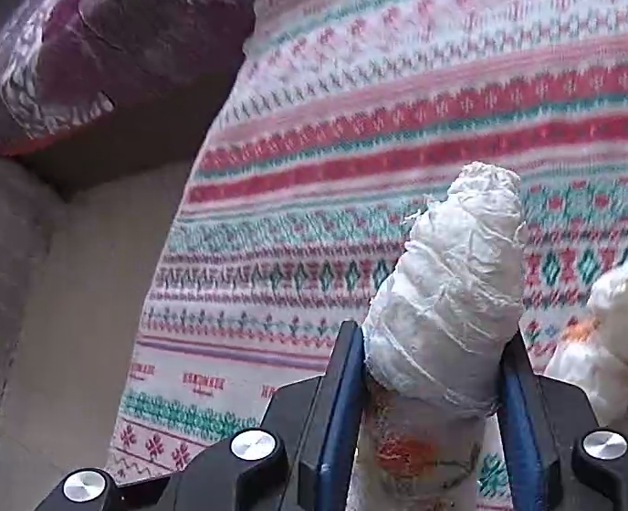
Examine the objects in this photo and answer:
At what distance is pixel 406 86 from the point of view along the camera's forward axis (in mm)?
321

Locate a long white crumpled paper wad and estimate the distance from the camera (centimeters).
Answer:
(452, 282), 10.5 centimeters

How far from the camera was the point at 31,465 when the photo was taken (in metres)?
0.960

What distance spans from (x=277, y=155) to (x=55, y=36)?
61.3cm

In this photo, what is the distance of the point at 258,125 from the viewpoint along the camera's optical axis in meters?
0.403

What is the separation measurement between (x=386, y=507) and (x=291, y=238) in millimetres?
230

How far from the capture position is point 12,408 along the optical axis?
1.096 metres

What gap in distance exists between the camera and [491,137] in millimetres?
276

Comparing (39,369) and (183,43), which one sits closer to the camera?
(183,43)

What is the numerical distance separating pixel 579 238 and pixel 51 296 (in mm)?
1168

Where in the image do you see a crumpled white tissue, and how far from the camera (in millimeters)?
(616, 327), 173 millimeters

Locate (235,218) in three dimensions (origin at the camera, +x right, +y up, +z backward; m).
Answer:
(-0.054, 0.024, -0.383)

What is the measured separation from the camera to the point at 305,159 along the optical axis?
1.174 feet

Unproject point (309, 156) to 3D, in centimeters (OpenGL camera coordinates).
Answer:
(-0.3, 6.2, -35.6)

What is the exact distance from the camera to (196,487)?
7.2 cm

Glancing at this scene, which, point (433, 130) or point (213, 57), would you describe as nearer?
point (433, 130)

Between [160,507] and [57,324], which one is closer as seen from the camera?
[160,507]

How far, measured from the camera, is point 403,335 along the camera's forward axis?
0.108 metres

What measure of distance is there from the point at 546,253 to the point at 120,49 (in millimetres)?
655
